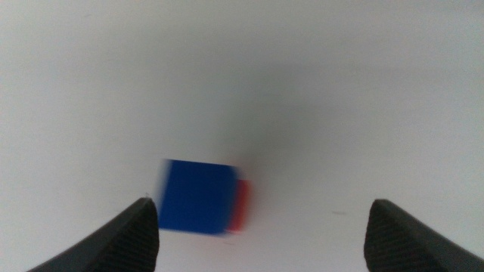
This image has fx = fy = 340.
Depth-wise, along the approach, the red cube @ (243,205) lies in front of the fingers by 22.9 cm.
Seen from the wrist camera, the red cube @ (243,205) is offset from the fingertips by 0.7 cm left.
